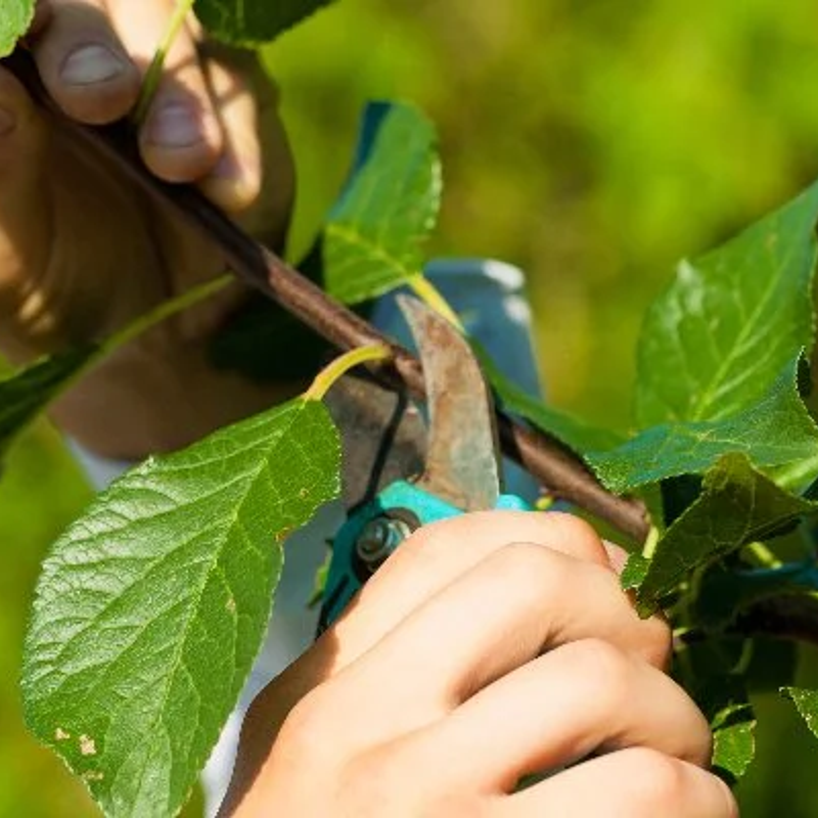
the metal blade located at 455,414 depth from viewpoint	67.9cm
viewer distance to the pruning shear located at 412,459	71.6cm
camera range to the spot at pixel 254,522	62.5cm
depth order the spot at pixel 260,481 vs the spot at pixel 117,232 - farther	the spot at pixel 117,232
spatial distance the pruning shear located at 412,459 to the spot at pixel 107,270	20.5cm
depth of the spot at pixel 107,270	89.5cm
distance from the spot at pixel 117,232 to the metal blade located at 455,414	23.9cm
